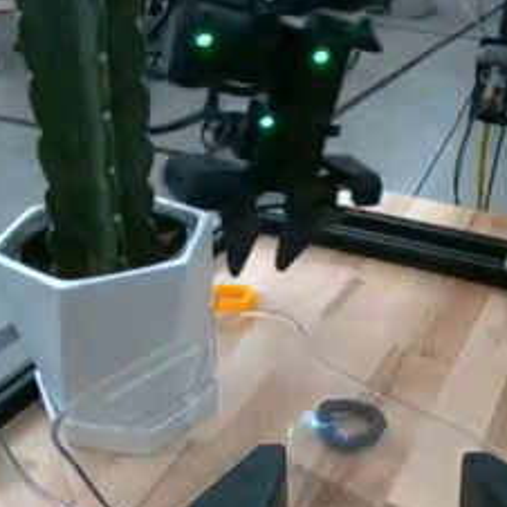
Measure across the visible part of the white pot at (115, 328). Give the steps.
Real span ~ 12.5 cm
Edges: (15, 328), (211, 325)
Span in the image = sqrt((211 - 15)**2 + (328 - 325)**2) = 196 px
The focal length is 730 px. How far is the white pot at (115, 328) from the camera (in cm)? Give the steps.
Distance = focal length * real span / span in the image = 730 * 12.5 / 196 = 46.6 cm
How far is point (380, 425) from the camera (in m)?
0.533
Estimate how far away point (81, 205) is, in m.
0.434
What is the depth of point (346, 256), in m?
0.759
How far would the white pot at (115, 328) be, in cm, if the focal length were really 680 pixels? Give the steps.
Distance = focal length * real span / span in the image = 680 * 12.5 / 196 = 43.4 cm
